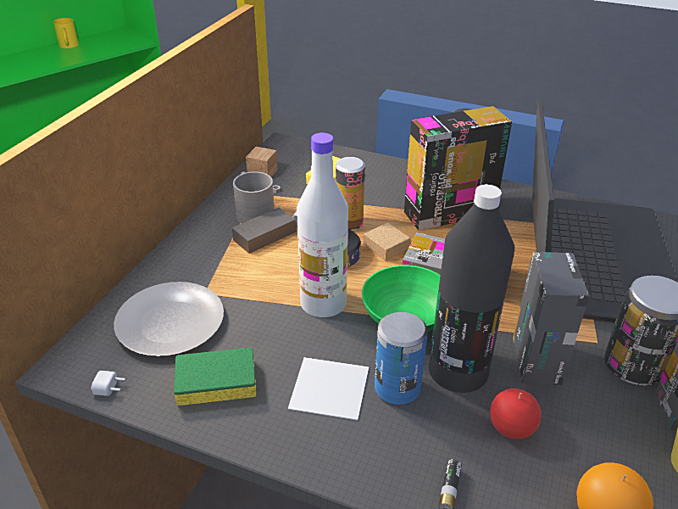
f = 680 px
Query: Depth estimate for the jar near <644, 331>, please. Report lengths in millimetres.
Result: Approx. 917 mm
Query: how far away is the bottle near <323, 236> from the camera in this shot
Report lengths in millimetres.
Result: Approx. 988 mm
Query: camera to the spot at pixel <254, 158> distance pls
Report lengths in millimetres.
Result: Approx. 1393 mm
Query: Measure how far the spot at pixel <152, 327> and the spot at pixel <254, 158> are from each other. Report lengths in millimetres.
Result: Approx. 470 mm
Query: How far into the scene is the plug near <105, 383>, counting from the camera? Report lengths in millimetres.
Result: Approx. 946 mm
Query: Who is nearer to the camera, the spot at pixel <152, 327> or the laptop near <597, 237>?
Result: The spot at pixel <152, 327>
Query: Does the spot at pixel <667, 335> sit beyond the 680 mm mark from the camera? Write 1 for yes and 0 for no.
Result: 1
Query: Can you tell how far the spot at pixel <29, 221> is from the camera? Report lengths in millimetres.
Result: Approx. 977 mm
